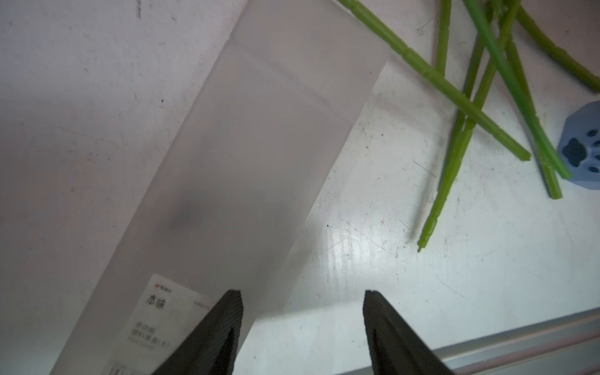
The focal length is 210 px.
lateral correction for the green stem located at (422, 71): right
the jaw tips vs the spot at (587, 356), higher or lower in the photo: higher
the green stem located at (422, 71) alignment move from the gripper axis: 2.6 in right, 3.5 in up
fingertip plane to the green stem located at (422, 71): 2.6 in
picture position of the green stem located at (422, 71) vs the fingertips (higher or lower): higher
